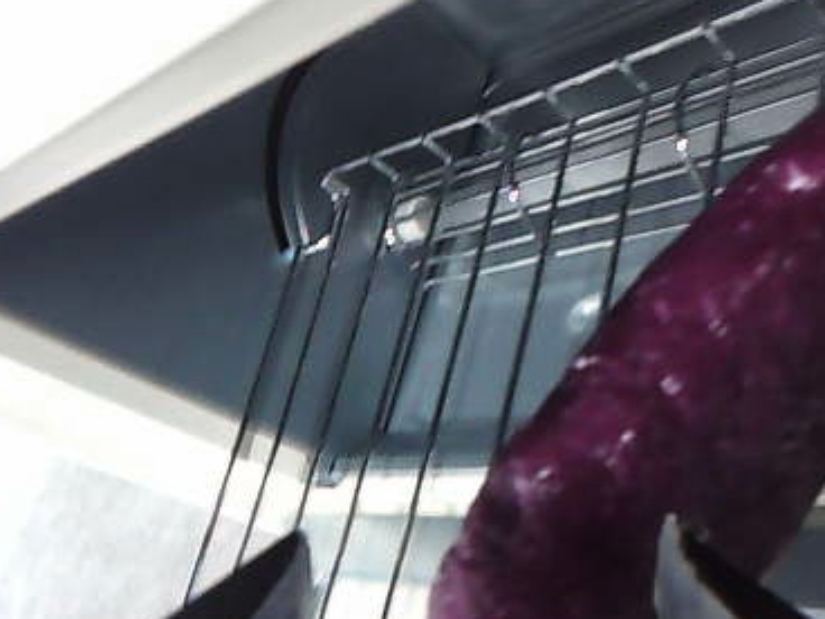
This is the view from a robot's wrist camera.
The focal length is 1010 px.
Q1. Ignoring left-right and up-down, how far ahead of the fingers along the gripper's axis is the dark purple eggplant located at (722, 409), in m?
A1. 0.009

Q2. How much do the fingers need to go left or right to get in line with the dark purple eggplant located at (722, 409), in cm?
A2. right by 3.1

